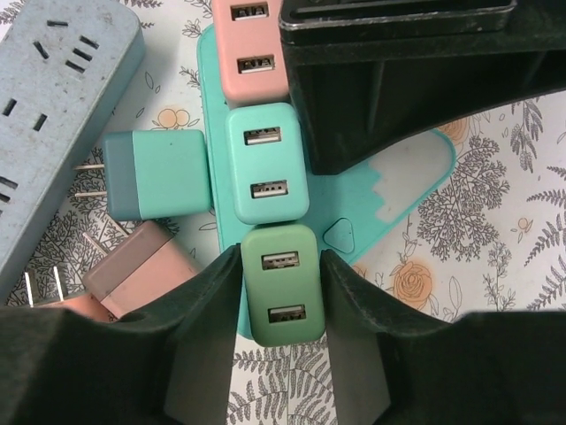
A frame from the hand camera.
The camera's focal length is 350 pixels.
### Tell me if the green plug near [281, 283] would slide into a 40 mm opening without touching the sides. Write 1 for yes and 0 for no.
1

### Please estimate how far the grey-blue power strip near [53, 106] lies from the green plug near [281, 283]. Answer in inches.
5.0 in

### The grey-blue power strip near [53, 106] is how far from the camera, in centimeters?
15.0 cm

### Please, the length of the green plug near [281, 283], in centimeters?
4.0 cm

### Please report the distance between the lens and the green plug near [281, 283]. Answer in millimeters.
117 mm

